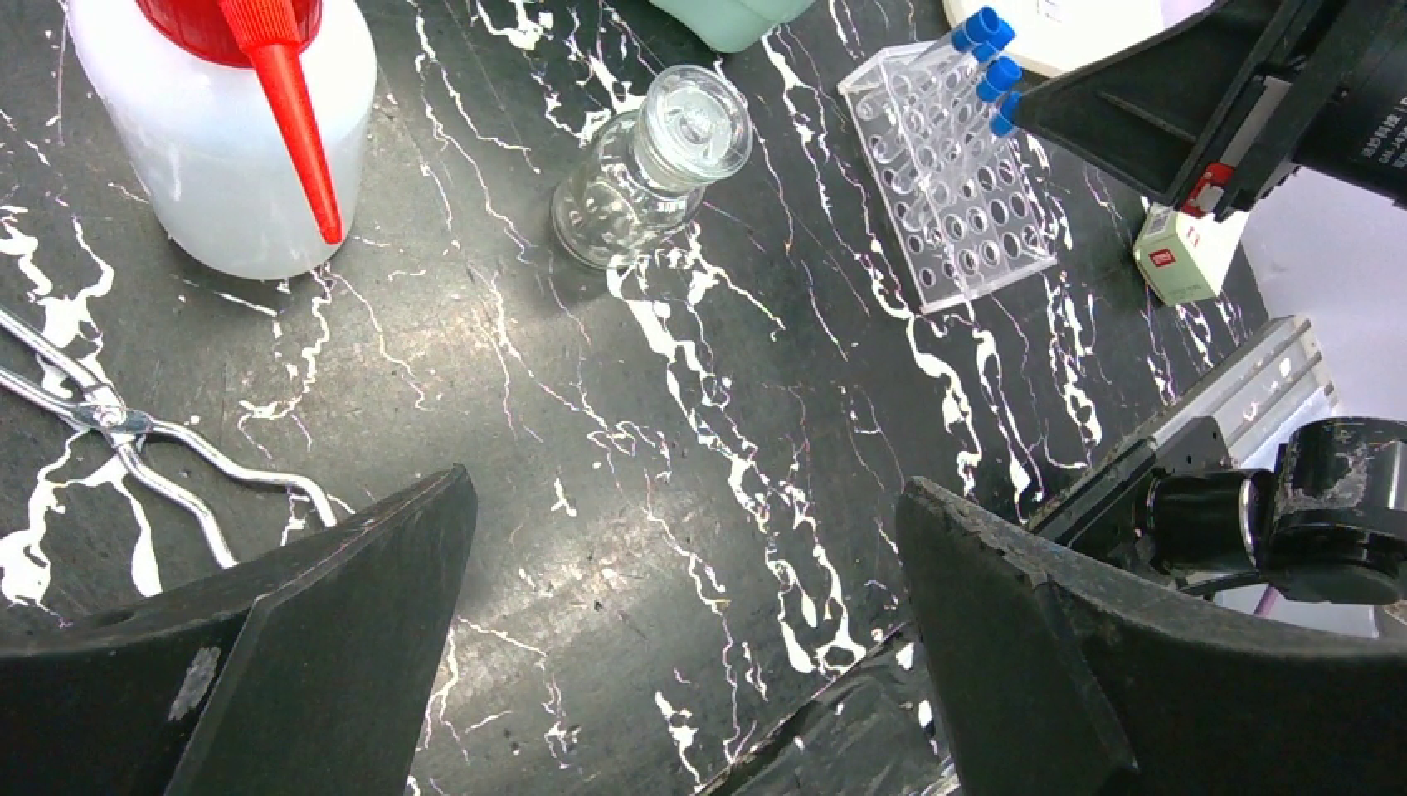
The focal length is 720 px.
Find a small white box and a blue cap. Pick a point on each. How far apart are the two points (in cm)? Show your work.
Small white box: at (1185, 249), depth ≈ 46.5 cm
Blue cap: at (1004, 73), depth ≈ 31.0 cm
Gap across the image ≈ 19.2 cm
Depth gap = 46.5 - 31.0 = 15.5 cm
Distance = √(gap across the image² + depth gap²) = √(19.2² + 15.5²) = 24.7 cm
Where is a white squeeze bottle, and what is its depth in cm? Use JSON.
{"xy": [231, 82], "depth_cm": 14.6}
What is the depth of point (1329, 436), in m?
0.364
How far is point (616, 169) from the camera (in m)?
0.245
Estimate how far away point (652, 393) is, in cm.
30.5
